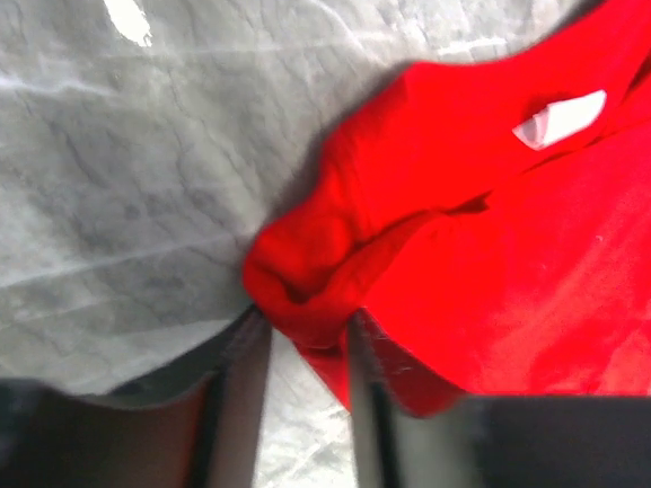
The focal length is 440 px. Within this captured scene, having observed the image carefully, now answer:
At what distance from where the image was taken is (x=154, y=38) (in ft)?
0.332

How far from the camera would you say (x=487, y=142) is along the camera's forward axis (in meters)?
0.161

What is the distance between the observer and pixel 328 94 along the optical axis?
0.424 feet

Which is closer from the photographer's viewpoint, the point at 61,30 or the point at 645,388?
the point at 61,30

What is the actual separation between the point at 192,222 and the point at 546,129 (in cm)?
12.8

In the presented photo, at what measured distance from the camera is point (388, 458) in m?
0.062

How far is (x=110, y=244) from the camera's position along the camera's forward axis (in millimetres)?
116

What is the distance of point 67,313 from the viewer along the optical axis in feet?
0.388

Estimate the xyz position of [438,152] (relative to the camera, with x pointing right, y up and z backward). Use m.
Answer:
(0.038, 0.031, -0.151)

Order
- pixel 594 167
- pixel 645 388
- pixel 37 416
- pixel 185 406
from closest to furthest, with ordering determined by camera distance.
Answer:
pixel 37 416 < pixel 185 406 < pixel 594 167 < pixel 645 388

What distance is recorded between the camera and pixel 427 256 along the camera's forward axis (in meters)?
0.166

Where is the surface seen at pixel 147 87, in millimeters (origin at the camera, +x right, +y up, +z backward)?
(-42, 37, -105)

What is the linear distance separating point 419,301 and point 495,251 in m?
0.040

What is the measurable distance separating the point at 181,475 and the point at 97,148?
7.7 cm

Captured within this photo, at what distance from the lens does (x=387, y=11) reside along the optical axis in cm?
12.7

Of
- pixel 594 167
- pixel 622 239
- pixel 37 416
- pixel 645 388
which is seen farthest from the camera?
pixel 645 388

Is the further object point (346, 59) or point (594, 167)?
point (594, 167)

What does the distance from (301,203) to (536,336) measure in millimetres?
172

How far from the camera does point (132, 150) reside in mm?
109

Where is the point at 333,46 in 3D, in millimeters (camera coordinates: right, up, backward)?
(2, 55, -124)

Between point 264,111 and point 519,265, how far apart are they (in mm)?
133

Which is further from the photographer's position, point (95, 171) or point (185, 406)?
point (95, 171)

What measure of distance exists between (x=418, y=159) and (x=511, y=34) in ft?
0.187
